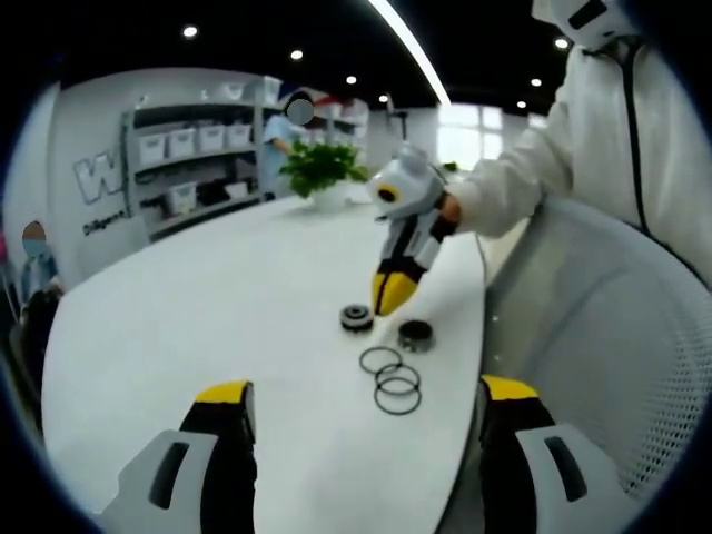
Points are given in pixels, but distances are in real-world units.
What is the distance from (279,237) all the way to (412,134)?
501.3cm

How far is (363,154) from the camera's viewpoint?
14.545 feet

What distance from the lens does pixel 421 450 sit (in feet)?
0.478

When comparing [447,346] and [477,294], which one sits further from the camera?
[477,294]

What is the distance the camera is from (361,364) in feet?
0.772

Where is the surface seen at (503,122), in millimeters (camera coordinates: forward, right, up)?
(3495, 2909, 3067)

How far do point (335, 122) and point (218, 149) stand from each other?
7.645 ft

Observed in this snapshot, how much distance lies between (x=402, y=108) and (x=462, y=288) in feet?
18.125

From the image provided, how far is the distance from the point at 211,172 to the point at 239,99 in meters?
0.918

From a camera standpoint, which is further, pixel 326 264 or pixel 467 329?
pixel 326 264

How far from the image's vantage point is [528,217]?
0.311 meters

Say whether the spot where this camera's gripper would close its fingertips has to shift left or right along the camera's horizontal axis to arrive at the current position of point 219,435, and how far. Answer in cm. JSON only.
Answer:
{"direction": "left", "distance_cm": 5.3}

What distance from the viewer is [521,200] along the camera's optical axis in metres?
0.272

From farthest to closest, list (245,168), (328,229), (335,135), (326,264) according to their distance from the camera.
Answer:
(335,135) → (245,168) → (328,229) → (326,264)

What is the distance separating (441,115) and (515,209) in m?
5.232

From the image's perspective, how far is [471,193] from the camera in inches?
10.86

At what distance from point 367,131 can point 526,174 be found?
17.497ft

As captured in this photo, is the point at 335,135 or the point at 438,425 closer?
the point at 438,425

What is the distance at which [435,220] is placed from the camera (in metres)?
0.250

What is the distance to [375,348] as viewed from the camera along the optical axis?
0.847ft

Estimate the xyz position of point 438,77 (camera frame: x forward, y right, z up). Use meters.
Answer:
(3.111, 1.432, 3.624)

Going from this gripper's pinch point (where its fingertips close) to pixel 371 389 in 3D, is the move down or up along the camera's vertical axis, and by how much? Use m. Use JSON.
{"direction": "down", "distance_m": 0.054}

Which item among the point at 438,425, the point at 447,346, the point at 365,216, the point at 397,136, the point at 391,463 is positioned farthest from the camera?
the point at 397,136

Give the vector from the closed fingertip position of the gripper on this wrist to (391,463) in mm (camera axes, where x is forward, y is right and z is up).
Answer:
(22, 19, -89)

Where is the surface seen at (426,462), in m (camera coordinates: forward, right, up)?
(0.135, 0.050, -0.148)

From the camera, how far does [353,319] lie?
0.921 ft

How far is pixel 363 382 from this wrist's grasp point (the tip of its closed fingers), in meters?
0.111
